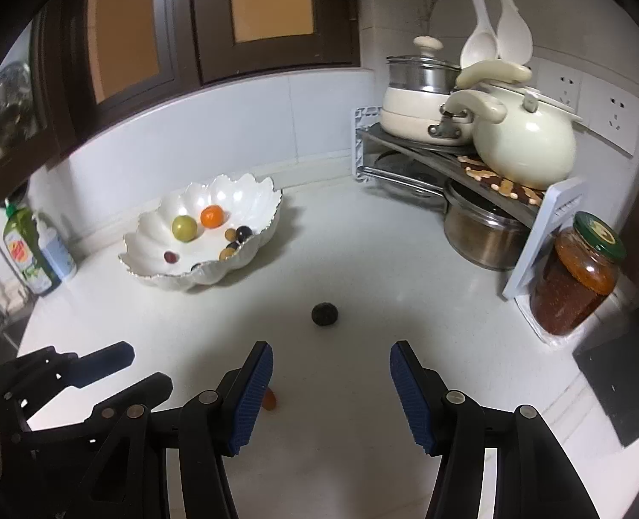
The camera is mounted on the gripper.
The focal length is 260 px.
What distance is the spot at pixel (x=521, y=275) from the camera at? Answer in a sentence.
The depth of the spot at pixel (x=521, y=275) is 9.3 inches.
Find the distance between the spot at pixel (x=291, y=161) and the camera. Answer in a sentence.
The depth of the spot at pixel (x=291, y=161) is 21.5 inches.
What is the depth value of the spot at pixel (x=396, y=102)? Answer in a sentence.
The camera sees the spot at pixel (x=396, y=102) at a depth of 14.0 inches.
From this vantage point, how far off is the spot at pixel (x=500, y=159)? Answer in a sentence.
The camera sees the spot at pixel (x=500, y=159) at a depth of 9.9 inches.
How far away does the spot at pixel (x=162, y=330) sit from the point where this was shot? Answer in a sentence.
The camera is separated from the spot at pixel (x=162, y=330) by 11.7 inches.
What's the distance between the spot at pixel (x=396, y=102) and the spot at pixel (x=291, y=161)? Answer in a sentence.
From the spot at pixel (x=396, y=102) to the spot at pixel (x=291, y=161) it is 10.5 inches.
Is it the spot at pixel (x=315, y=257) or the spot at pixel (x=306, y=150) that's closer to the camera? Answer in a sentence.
When the spot at pixel (x=315, y=257) and the spot at pixel (x=306, y=150) are compared by distance to the camera, the closer is the spot at pixel (x=315, y=257).
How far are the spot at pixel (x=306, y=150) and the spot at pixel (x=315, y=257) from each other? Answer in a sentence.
The actual distance between the spot at pixel (x=306, y=150) and the spot at pixel (x=315, y=257) is close to 11.2 inches.
